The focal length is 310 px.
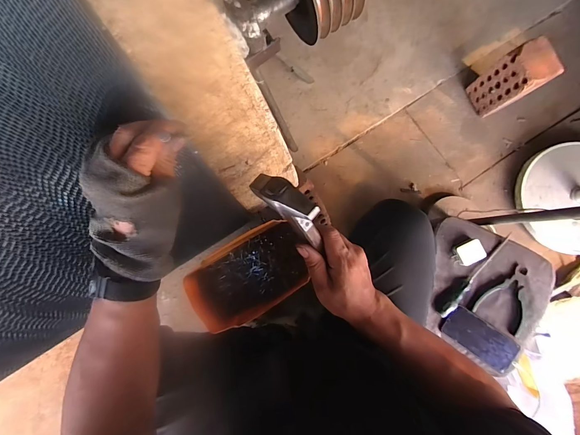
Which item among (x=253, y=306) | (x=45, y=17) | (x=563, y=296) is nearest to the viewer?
(x=45, y=17)

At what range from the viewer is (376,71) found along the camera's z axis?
945 millimetres

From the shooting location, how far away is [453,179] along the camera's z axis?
0.92 metres

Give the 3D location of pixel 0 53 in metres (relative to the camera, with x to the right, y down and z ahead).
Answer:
(-0.259, -0.147, 0.275)

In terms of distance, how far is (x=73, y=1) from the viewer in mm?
279

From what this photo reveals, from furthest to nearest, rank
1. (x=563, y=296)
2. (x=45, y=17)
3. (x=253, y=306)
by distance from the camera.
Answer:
(x=563, y=296), (x=253, y=306), (x=45, y=17)

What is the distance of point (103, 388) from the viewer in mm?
305

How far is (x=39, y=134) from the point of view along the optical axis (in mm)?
303

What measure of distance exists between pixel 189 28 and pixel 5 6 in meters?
0.15

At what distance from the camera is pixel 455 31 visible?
3.079ft

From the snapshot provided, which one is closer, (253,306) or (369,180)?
(253,306)

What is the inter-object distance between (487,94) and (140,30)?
0.90 metres

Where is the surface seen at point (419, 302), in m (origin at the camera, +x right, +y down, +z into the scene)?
(0.222, 0.145, 0.519)

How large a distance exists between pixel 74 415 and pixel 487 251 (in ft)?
2.47

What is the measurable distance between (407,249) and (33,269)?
534 mm

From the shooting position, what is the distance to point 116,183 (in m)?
0.26

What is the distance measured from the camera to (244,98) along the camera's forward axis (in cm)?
35.3

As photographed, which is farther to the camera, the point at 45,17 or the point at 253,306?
the point at 253,306

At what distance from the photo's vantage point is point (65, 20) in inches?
11.00

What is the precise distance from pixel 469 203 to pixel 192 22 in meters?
0.87

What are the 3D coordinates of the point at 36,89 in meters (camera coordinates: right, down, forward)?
(-0.239, -0.121, 0.289)

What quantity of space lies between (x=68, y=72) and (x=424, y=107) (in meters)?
0.91

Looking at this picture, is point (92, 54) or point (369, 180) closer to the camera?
point (92, 54)
